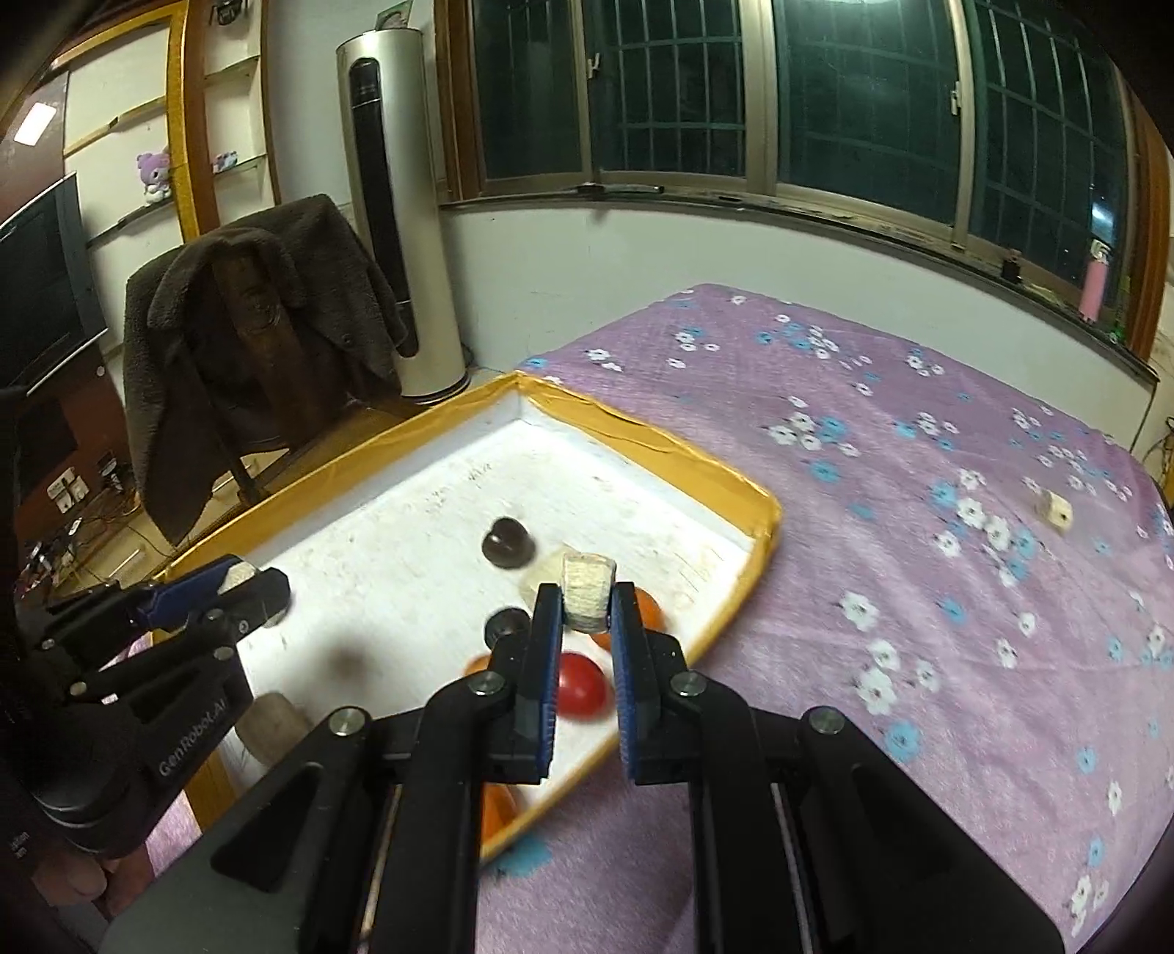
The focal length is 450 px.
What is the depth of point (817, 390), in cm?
37.2
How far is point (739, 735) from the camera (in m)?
0.061
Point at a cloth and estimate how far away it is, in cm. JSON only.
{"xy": [918, 588], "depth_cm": 20.3}
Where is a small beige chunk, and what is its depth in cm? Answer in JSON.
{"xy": [588, 591], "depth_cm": 11.5}
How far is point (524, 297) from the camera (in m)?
1.676
